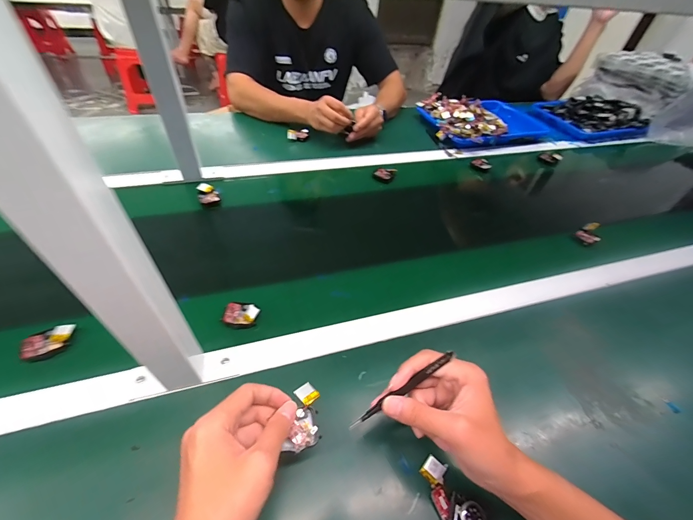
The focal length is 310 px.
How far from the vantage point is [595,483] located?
351 millimetres

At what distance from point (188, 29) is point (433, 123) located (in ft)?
7.622

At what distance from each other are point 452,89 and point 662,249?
31.14 inches

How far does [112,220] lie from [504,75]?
144.3cm

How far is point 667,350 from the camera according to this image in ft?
1.767

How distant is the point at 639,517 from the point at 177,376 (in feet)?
1.699

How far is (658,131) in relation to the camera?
1.005 metres

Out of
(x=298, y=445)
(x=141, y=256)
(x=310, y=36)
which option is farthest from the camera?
(x=310, y=36)

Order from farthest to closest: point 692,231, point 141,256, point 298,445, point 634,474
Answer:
point 692,231
point 634,474
point 298,445
point 141,256

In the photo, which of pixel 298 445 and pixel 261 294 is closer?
pixel 298 445

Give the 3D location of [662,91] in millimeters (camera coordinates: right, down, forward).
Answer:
(1018, -544, 998)

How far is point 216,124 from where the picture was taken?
30.36 inches

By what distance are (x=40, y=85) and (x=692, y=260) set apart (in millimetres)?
995

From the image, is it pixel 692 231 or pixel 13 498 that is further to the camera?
pixel 692 231

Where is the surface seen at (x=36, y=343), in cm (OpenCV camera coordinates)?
(-38.1, 10.2, 38.0)

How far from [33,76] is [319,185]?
0.823 meters

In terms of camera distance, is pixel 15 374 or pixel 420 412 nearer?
pixel 420 412

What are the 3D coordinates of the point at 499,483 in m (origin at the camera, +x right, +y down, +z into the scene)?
(0.128, 0.188, 0.261)

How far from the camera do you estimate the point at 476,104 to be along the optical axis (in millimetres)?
891

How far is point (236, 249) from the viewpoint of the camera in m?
0.702

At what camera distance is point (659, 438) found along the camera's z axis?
377 millimetres

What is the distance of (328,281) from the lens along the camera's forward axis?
499mm

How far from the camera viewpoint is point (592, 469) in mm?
357
